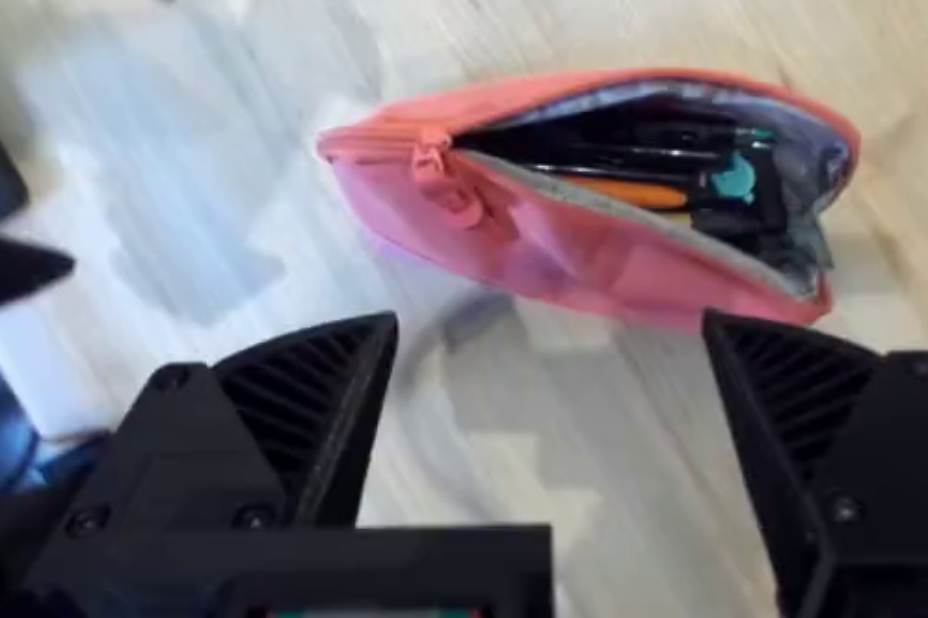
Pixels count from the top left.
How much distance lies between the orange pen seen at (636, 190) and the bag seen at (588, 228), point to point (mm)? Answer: 38
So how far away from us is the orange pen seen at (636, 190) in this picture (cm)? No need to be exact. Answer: 30
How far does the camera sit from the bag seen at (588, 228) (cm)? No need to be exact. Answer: 27
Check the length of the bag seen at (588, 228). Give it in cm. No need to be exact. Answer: 22
